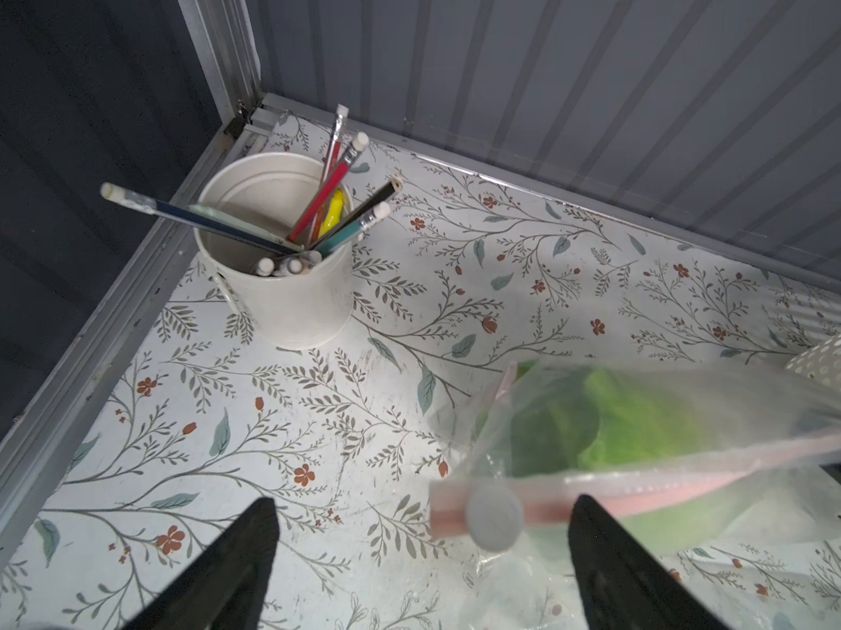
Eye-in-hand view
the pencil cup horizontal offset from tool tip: 11.3 centimetres to the left
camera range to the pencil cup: 25.1 centimetres
